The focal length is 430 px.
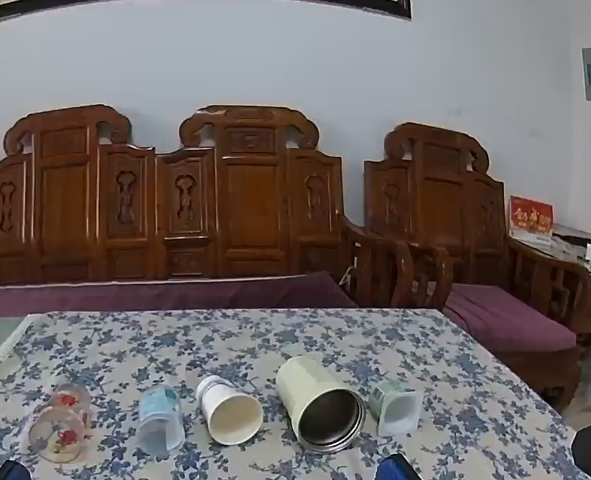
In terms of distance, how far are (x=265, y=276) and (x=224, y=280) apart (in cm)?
16.4

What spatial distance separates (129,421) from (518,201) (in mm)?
1907

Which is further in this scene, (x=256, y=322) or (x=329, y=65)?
(x=329, y=65)

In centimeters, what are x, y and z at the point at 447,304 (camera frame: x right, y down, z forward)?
(51.7, 18.9, 135.9)

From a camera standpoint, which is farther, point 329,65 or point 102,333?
point 329,65

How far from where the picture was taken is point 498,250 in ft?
5.81

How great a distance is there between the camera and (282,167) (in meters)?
1.61

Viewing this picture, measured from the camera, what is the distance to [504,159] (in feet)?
5.98

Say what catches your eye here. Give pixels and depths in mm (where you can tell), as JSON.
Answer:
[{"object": "cream metal tumbler", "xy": [320, 402]}, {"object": "small square-mouthed cup", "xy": [396, 408], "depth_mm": 523}, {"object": "blue label", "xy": [157, 404], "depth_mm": 456}, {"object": "carved wooden sofa", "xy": [137, 217], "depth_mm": 1485}, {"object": "white paper cup", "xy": [228, 410], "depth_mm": 469}]

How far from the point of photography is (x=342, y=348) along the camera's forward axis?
2.550 ft

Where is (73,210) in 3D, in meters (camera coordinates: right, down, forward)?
(-0.812, -0.143, 1.436)

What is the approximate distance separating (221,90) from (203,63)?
0.13 metres

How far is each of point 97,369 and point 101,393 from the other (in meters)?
0.08

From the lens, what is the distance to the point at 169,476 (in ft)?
1.31

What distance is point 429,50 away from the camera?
170.5cm

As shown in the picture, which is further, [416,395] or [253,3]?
[253,3]

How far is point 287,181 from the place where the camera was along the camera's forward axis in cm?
160.9

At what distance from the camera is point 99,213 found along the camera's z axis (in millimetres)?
1455
